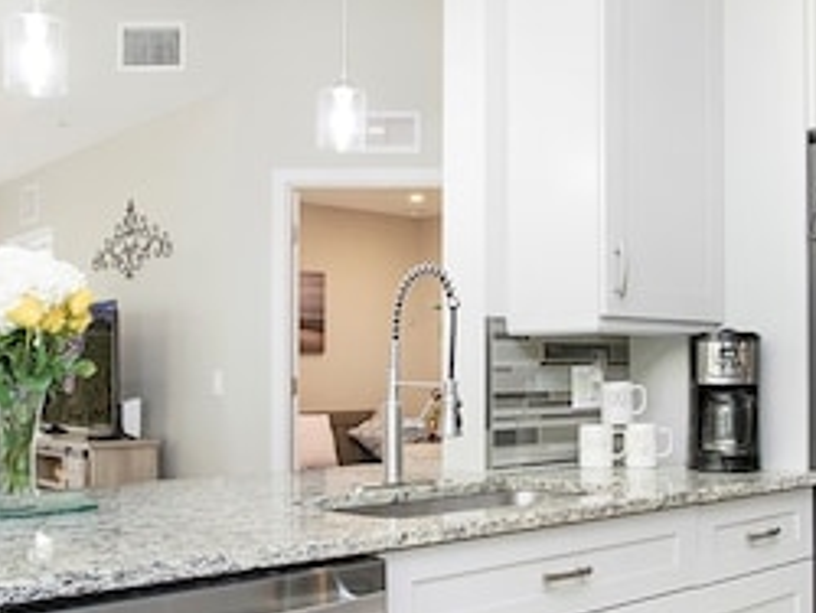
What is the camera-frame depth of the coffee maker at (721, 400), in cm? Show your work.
Edge pixels: (726, 328), (726, 473)
Actual span across the view: about 39.8 cm
Apparent span = 473 - 328 = 145 px
Focal length: about 1010 px
Depth = focal length * actual span / apparent span = 1010 * 39.8 / 145 = 277.2 cm
